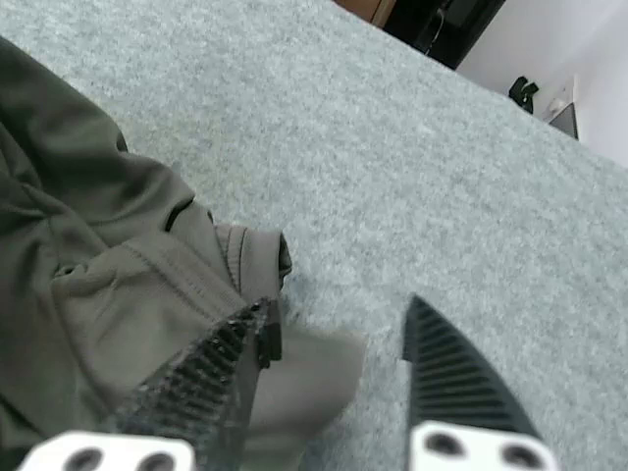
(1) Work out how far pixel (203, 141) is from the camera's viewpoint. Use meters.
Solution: 0.299 meters
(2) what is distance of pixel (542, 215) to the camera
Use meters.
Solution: 0.336 meters
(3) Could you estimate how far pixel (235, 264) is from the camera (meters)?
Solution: 0.241 meters
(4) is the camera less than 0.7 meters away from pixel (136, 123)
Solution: yep
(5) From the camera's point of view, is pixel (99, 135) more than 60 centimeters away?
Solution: nope
